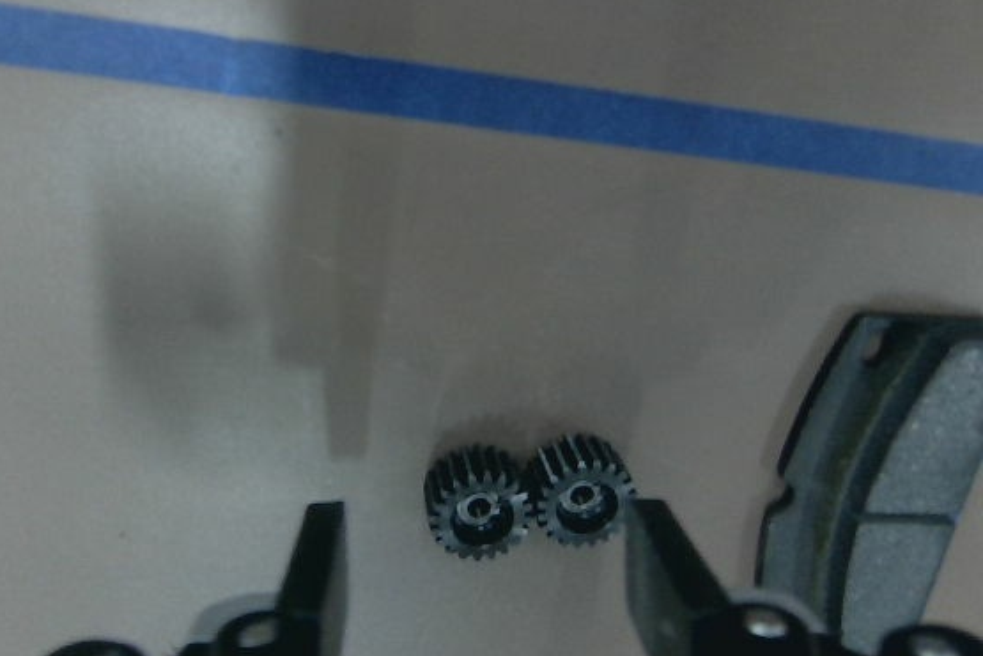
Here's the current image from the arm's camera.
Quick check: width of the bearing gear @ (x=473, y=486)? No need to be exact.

approx. 2 cm

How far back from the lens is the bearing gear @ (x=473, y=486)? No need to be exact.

approx. 17 cm

